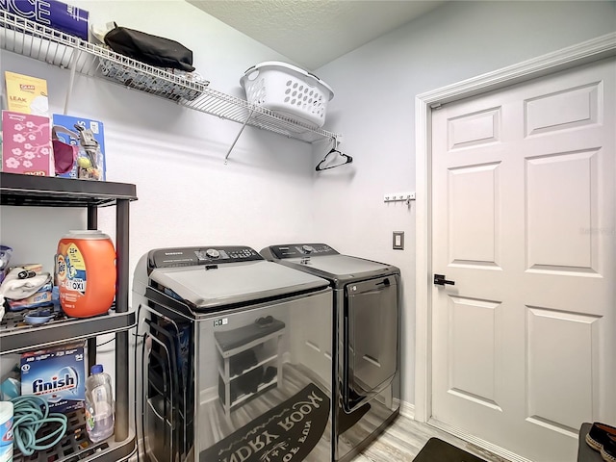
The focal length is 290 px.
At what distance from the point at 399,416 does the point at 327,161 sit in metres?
2.01

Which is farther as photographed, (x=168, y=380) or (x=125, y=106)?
(x=125, y=106)

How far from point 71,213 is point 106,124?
48 cm

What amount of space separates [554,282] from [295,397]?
4.84ft

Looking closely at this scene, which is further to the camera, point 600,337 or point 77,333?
point 600,337

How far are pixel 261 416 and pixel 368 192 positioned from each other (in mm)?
1628

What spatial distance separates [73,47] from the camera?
1.17m

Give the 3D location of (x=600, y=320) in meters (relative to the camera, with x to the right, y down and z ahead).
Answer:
(1.45, 0.44, 1.45)

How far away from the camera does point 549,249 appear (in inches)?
62.4

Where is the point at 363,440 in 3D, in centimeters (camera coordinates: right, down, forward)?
(32, 122, 170)

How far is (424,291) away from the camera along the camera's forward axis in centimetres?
196

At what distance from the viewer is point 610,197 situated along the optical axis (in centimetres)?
143

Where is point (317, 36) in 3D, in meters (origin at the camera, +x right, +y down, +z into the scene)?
(0.07, -1.44, 2.15)

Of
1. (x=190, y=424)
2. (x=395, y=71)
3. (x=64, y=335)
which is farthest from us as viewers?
(x=395, y=71)

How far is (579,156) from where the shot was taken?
150cm

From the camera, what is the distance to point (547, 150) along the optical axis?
1.59 metres

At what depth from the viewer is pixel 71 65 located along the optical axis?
1.37 metres

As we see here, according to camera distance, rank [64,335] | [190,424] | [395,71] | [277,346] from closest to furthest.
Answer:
[64,335], [190,424], [277,346], [395,71]

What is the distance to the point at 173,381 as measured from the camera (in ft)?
3.65

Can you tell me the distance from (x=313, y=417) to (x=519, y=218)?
5.11ft

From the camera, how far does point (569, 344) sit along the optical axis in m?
1.52

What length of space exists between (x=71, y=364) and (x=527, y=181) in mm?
2368

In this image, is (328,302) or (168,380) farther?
(328,302)
